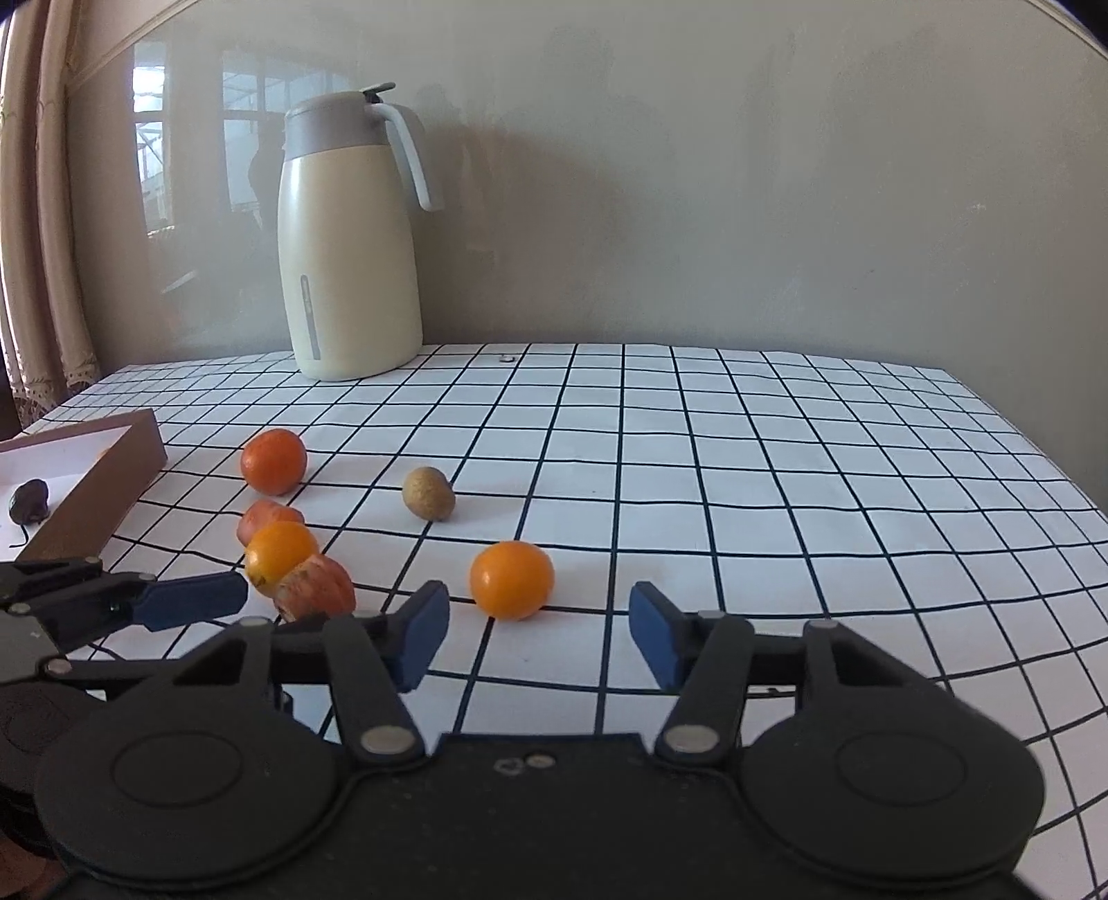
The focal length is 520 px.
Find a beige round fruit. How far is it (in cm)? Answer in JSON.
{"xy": [429, 495], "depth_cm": 25.5}
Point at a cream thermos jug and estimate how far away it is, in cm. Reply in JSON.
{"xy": [344, 229], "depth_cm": 39.4}
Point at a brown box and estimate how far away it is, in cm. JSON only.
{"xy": [109, 479], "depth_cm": 25.7}
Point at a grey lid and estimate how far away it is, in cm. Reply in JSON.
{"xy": [332, 120], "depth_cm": 34.9}
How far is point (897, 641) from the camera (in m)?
0.174
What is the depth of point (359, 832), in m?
0.041
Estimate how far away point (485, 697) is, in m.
0.173
